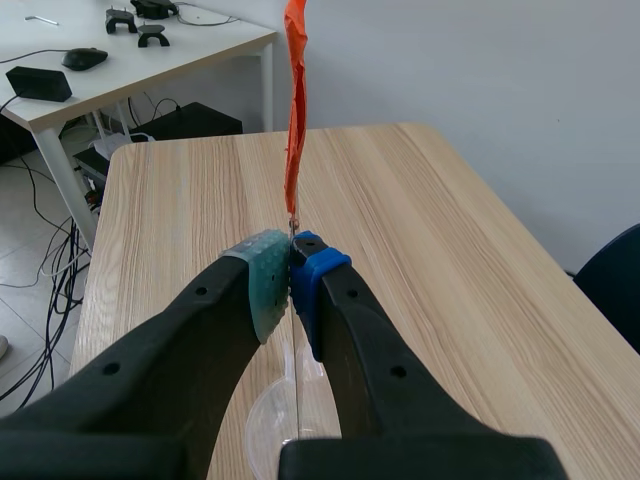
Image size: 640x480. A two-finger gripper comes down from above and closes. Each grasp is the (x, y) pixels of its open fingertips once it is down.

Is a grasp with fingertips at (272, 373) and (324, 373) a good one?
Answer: Yes

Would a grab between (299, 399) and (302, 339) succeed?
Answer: No

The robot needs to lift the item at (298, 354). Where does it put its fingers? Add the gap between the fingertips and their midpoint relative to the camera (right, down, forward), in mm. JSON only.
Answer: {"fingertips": [[281, 368], [313, 368]], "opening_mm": 32, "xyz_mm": [-29, 132, 398]}

